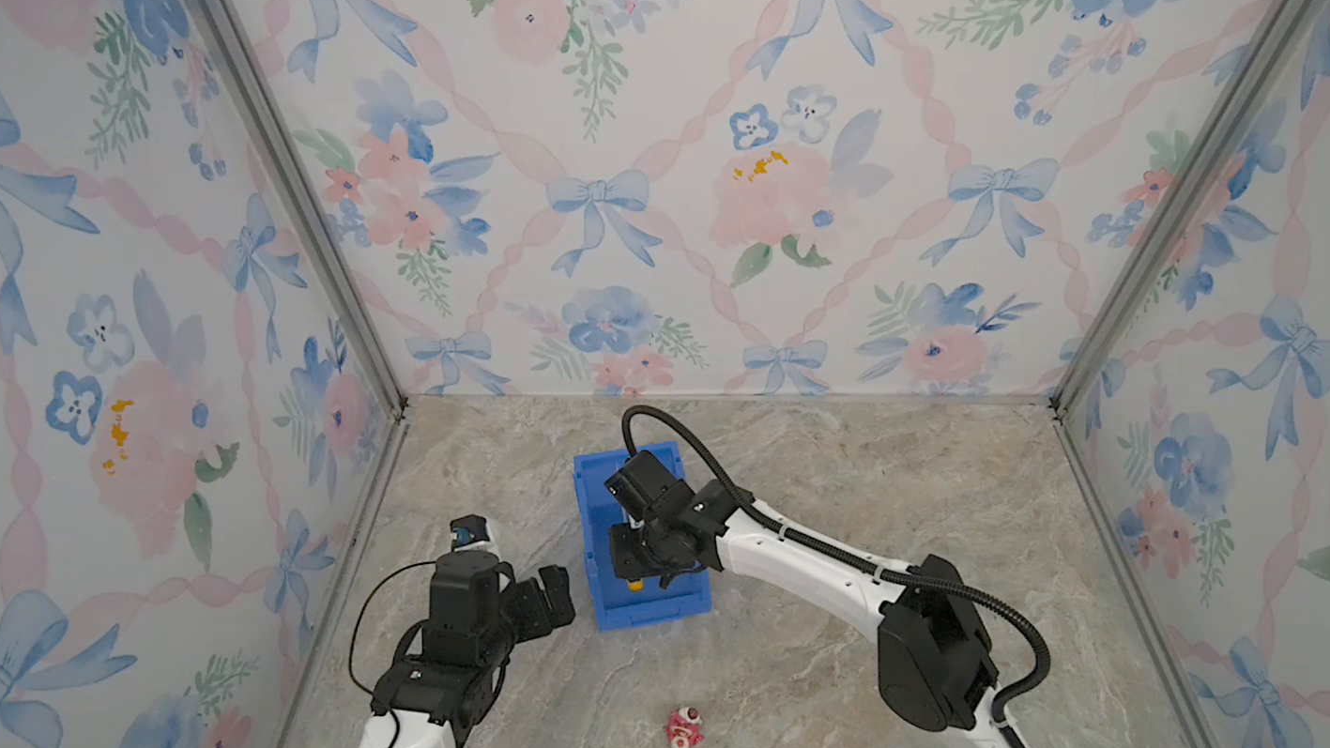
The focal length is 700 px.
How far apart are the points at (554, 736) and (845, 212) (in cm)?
80.9
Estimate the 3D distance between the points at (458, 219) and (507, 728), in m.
0.703
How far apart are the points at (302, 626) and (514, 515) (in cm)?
32.7
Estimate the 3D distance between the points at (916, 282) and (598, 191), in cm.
50.0
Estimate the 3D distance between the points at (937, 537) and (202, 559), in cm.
94.8
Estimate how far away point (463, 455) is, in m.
1.154
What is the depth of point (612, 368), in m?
1.213
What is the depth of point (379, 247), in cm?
102.5
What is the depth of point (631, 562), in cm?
83.2
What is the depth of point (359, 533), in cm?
111.0
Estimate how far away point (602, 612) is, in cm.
90.2
